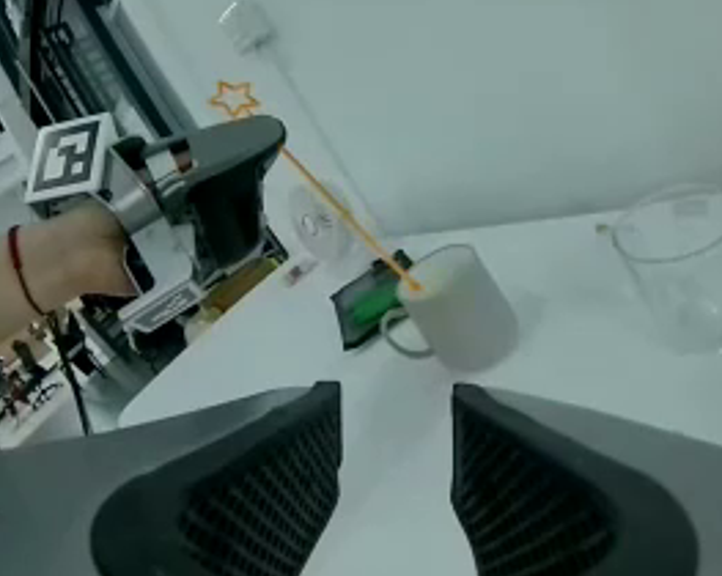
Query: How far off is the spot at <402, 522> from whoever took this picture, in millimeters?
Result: Approximately 306 mm.
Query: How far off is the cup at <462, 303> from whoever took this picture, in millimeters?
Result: Approximately 355 mm.
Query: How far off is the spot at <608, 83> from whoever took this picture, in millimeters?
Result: Approximately 423 mm.
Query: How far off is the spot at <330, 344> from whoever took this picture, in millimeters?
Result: Approximately 597 mm.
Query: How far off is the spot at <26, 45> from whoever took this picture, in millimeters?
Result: Approximately 2181 mm.
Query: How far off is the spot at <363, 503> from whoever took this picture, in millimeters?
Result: Approximately 342 mm.
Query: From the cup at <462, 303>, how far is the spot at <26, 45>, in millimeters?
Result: Approximately 3477 mm.
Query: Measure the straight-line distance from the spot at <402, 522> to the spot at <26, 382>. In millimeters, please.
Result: Approximately 7322 mm.
